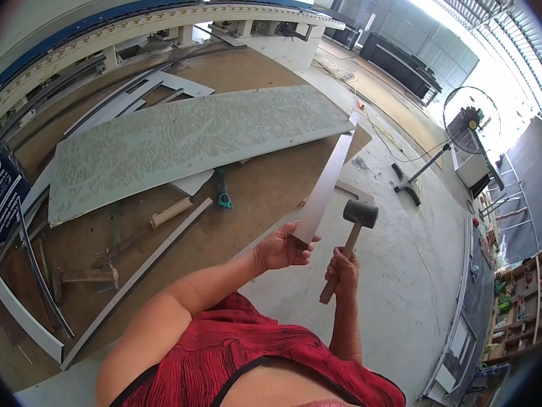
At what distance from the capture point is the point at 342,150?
2.279 feet

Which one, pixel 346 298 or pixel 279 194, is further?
pixel 279 194

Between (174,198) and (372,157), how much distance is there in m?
1.933

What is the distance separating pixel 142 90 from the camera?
67.7 cm

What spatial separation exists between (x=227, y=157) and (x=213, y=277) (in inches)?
14.53

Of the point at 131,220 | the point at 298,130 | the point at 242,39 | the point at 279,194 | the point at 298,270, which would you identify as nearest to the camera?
the point at 131,220

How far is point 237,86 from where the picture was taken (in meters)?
0.871

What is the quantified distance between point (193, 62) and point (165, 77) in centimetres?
24.1

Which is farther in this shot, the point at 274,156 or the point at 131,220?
the point at 274,156

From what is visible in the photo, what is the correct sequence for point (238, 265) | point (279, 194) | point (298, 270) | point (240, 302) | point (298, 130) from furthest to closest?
1. point (298, 270)
2. point (298, 130)
3. point (279, 194)
4. point (240, 302)
5. point (238, 265)

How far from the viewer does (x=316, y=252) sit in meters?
1.234

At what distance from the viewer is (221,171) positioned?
60.6cm

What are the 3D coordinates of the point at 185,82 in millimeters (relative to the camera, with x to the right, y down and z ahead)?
(-383, -538, 762)

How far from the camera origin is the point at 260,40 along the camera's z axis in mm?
1388

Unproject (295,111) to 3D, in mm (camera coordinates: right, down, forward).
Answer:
(103, -378, 796)

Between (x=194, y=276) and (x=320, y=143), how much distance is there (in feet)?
2.175

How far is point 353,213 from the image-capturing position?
482 mm

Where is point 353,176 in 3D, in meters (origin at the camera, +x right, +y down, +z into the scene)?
(0.682, -0.218, 1.627)

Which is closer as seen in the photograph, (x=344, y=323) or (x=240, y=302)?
(x=344, y=323)

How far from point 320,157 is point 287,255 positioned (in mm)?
470

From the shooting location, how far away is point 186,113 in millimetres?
648

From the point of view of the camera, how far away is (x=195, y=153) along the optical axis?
57.3 centimetres

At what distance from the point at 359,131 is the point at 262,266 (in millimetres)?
867
